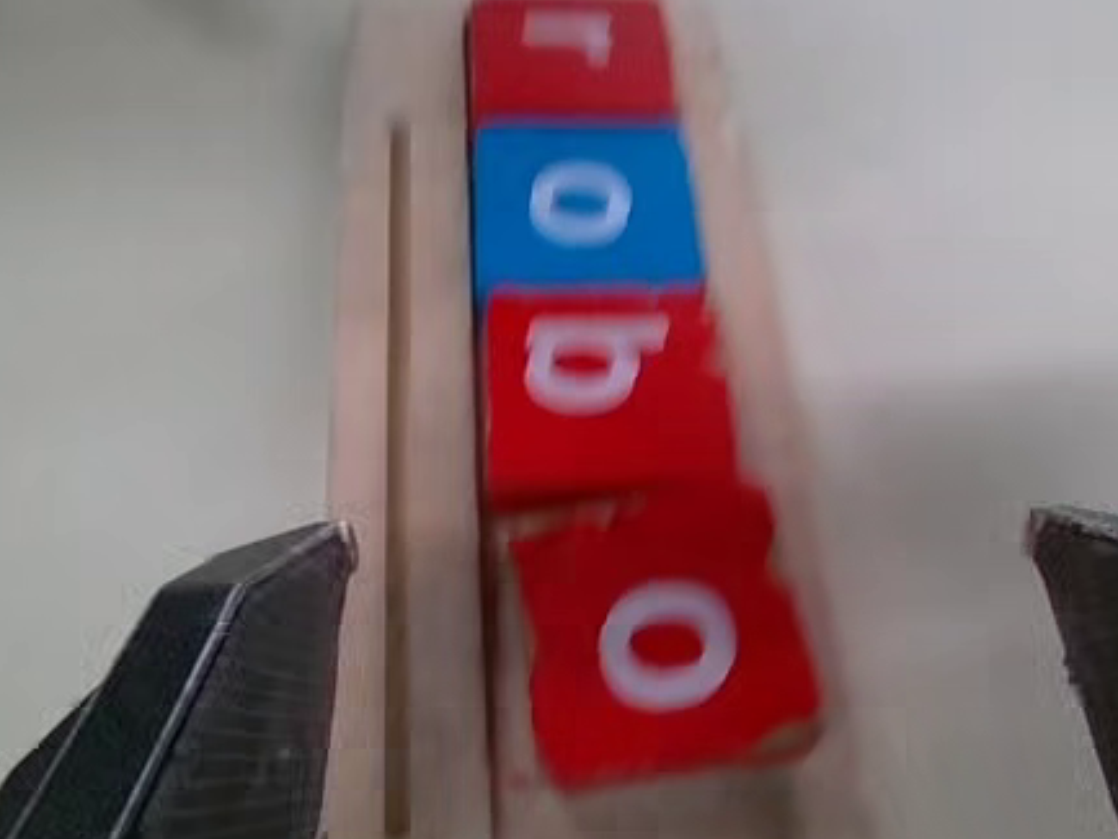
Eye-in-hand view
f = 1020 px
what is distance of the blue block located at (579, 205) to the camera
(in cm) Around 14.5 cm.
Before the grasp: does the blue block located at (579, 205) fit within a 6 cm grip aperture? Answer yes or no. Yes
